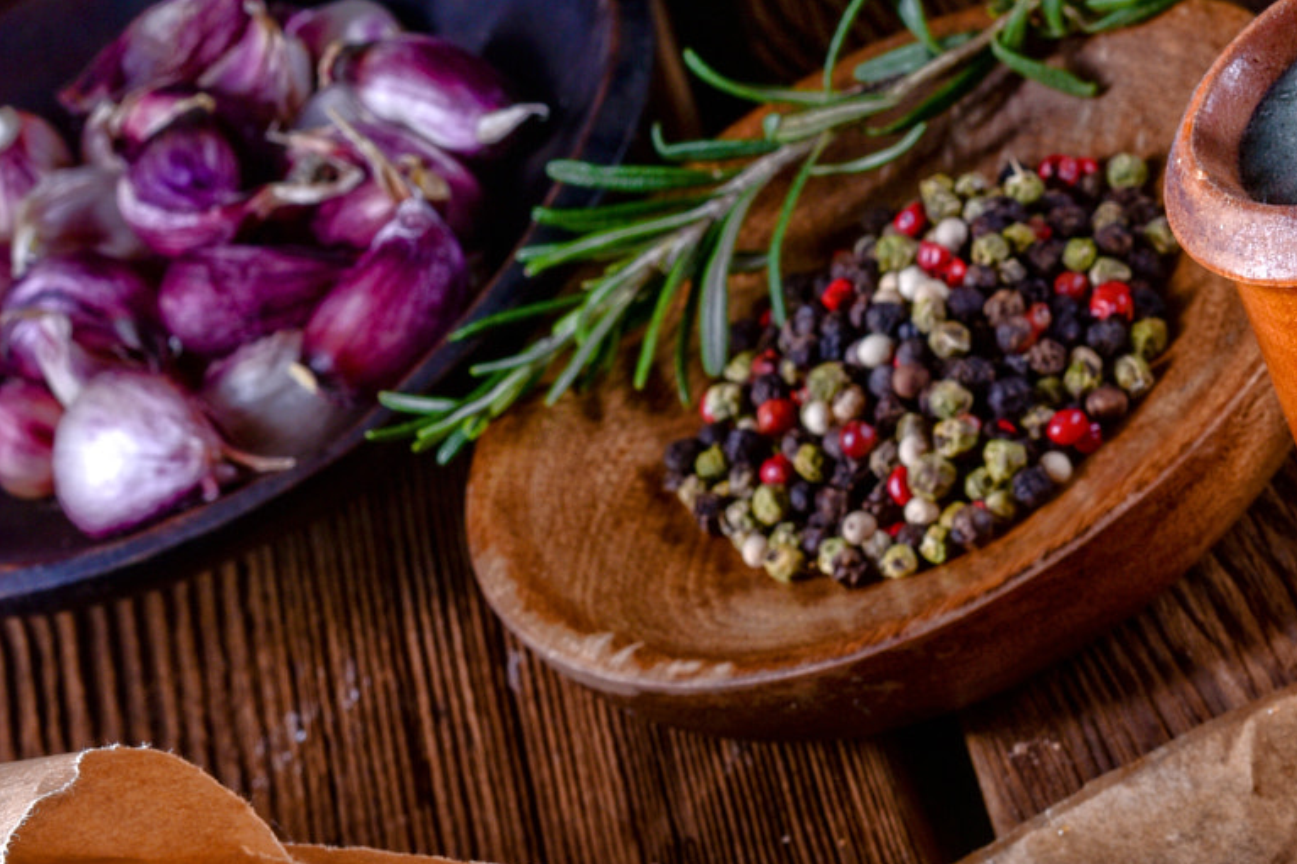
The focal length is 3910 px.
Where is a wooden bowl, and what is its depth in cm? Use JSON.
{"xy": [944, 619], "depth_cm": 60.1}
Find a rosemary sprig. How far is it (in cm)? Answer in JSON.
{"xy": [820, 127], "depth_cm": 67.7}
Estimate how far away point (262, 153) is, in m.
0.735
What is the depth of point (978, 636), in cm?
60.8
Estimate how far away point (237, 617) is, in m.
0.723
